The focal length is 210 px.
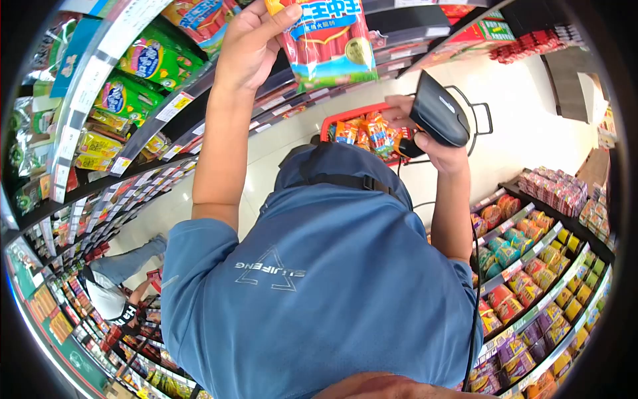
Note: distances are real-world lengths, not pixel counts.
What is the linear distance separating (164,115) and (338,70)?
15.06 inches

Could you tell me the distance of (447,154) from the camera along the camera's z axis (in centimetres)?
21.2

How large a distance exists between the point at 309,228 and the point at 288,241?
1.32 inches

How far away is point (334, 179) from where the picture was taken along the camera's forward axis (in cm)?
34.0

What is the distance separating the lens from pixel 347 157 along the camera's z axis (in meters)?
0.390

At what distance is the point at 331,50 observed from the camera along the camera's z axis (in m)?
0.180

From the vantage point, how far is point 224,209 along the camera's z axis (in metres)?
0.327

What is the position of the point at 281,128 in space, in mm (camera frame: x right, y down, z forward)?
(-187, -403, 1209)

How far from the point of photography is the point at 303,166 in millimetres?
391

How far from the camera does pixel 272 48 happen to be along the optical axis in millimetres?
202

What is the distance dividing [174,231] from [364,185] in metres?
0.300

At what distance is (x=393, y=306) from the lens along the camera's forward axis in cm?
17.2

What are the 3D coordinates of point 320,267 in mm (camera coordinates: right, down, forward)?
(9, 76, 201)

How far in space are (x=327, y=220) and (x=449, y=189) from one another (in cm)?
21.0

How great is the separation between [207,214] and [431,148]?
337mm

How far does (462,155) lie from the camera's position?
21.5cm

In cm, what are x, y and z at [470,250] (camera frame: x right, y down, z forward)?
(31.2, 11.1, 30.1)
